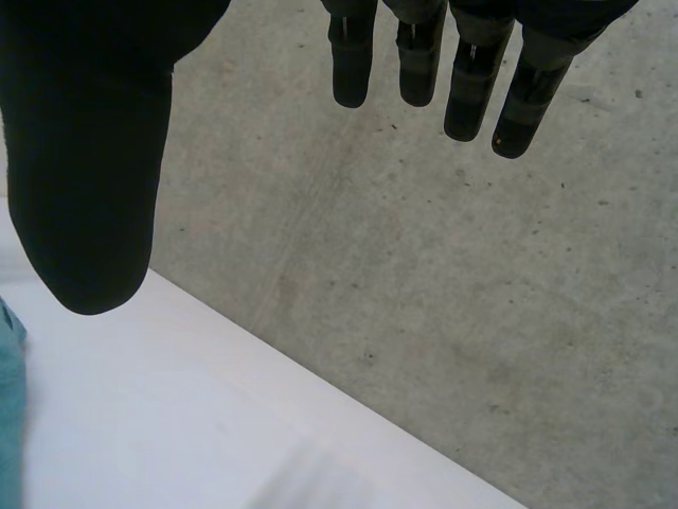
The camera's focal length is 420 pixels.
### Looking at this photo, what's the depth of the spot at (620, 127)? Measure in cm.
57.4

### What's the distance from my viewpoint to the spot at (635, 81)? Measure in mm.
567

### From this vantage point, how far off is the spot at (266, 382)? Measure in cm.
62.0

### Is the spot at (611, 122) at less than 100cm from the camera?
yes

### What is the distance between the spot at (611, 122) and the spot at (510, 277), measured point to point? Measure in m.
0.256

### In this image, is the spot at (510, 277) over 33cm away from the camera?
yes

